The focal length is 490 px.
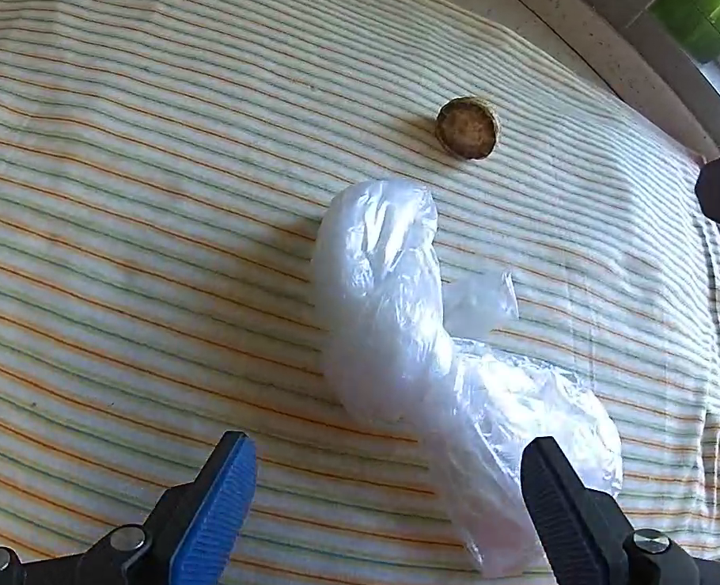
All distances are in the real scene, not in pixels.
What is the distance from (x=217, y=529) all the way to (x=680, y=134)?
0.48 meters

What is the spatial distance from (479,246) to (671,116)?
314mm

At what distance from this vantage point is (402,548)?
151 millimetres

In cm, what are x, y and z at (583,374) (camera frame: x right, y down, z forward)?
(10.5, 3.7, 21.1)

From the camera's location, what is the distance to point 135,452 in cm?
14.3

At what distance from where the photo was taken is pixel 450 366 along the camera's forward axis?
15.5 cm

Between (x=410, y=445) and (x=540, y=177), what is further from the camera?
(x=540, y=177)

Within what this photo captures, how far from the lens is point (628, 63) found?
0.38m

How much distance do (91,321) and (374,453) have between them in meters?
0.11

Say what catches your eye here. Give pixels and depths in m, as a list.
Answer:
- small round brownish scrap [467, 128]: 0.237 m
- striped cloth [66, 260]: 0.160 m
- crumpled plastic bag [430, 339]: 0.154 m

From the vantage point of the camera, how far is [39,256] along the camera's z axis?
0.16m

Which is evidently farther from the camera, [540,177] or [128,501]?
[540,177]

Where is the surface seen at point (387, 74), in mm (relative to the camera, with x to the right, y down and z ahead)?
(14, -123, 257)

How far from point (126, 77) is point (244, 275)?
12.0cm

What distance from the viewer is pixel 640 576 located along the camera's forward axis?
6.2 cm

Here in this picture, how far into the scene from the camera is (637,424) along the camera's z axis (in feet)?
0.68

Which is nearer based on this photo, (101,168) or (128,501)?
(128,501)

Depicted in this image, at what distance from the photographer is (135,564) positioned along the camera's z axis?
2.63 inches
